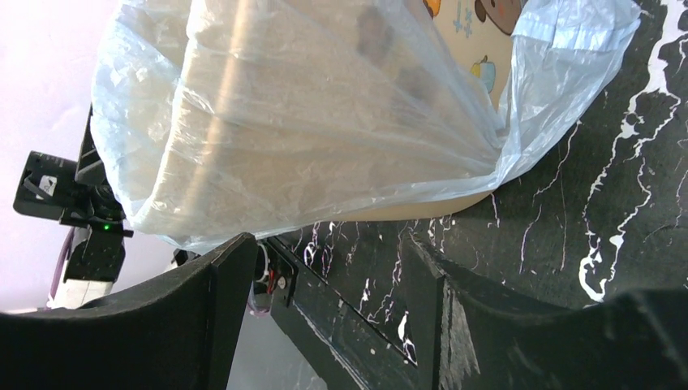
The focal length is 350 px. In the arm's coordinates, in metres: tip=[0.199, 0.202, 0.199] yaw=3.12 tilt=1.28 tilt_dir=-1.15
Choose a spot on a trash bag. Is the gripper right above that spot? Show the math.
Trash bag: at (292, 113)
Going straight down, the gripper lands at: (540, 245)
Offset right in the image ~ 0.014 m, after correcting for the viewing angle (in raw pixels, the point is left of the landing spot)
Offset up in the image ~ 0.045 m
Image right, in the arm's axes = (cos(yaw), sin(yaw)) = (cos(3.12), sin(3.12)) = (-1.000, 0.022)
Image up, in the arm's axes = (-sin(yaw), cos(yaw)) = (-0.022, -1.000)
Move = offset right * image right + offset up * image up = 0.014 * (-1.000, 0.022) + 0.045 * (-0.022, -1.000) = (-0.015, -0.045) m
Goal = tip + move = (0.199, 0.202) + (-0.015, -0.045) = (0.184, 0.157) m
Distance to move = sqrt((-0.015)**2 + (-0.045)**2) = 0.047 m
Lined up (within 0.02 m)? 0.047 >= 0.02, so no
